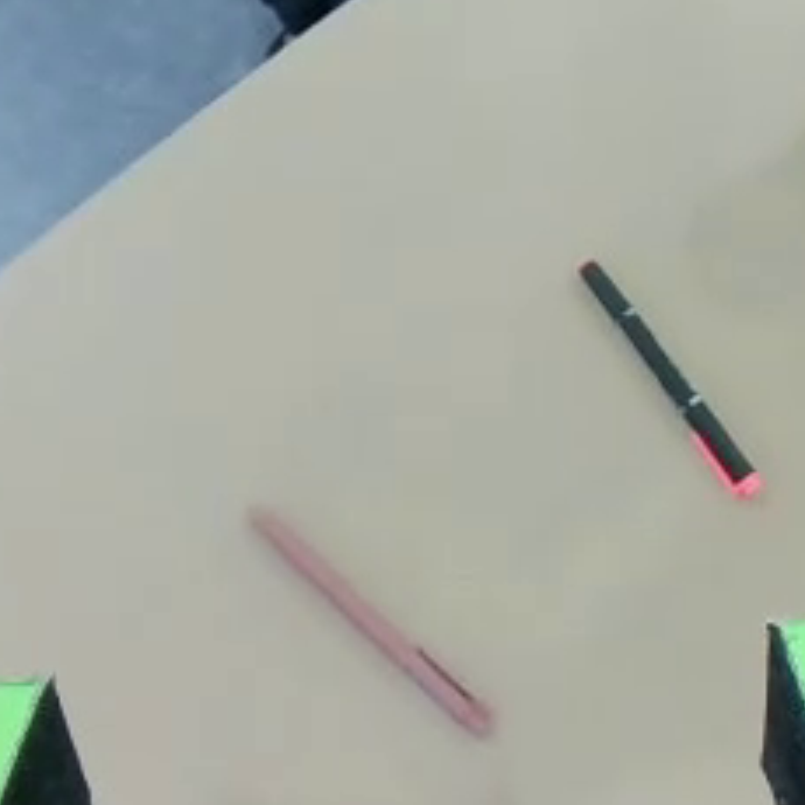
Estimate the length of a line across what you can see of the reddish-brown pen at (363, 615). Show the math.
Physical size: about 14.0 cm
Opposite edges: (254, 515), (488, 731)
Size in pixels = sqrt((488 - 254)^2 + (731 - 515)^2) = 318 px
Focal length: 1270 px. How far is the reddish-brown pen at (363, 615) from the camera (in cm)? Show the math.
Distance from the camera = focal length * physical size / size in pixels = 1270 * 14.0 / 318 = 55.9 cm
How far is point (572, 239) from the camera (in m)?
0.61
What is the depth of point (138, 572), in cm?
55.6
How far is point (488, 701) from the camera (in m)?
0.53
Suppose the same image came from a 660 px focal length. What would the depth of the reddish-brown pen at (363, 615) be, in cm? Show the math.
Distance from the camera = focal length * physical size / size in pixels = 660 * 14.0 / 318 = 29.1 cm
